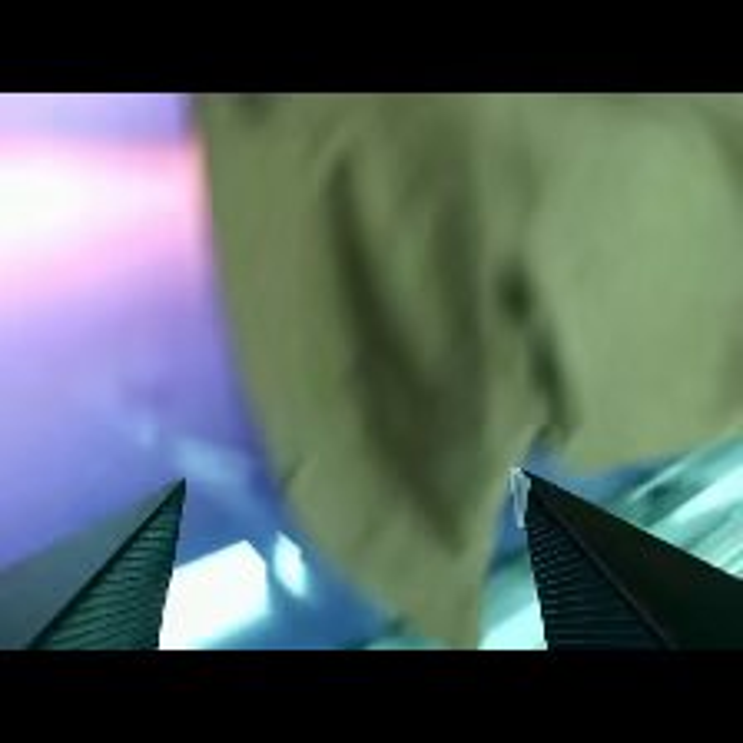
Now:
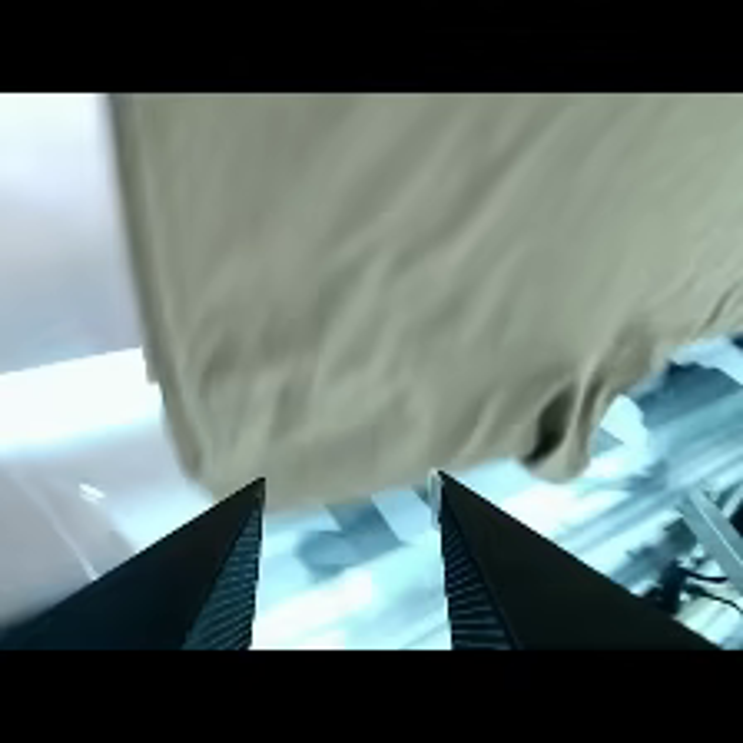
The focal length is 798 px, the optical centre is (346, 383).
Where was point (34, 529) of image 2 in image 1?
out of view
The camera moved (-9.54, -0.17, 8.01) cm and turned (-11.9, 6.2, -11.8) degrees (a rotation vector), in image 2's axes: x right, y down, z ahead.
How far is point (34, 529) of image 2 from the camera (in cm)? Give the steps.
Match in image 1: out of view, so can't triangulate
Depth by eye ≈ 28.0 cm
